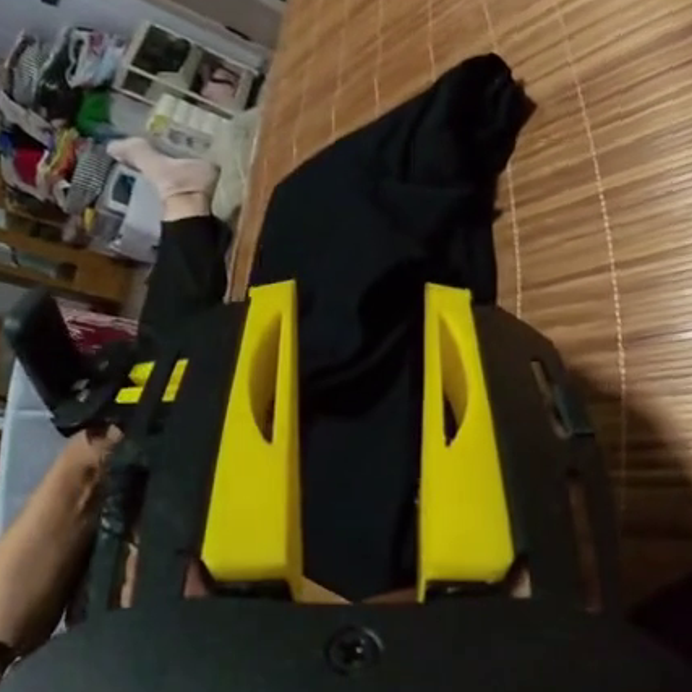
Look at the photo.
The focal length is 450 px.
**depth of the spot at (631, 248)
Give it in mm. No need to be exact. Number only.**
221

**What is the distance between the camera and the spot at (561, 156) in mm? No need to be exact. Number only.**
261

**Find the depth of the spot at (388, 72). Give it in mm. No need to be exact. Number only.**
436

**Estimate the depth separation of the spot at (109, 232) relative to the spot at (606, 349). Give it in mm. No need to be exact. Number only.**
2481

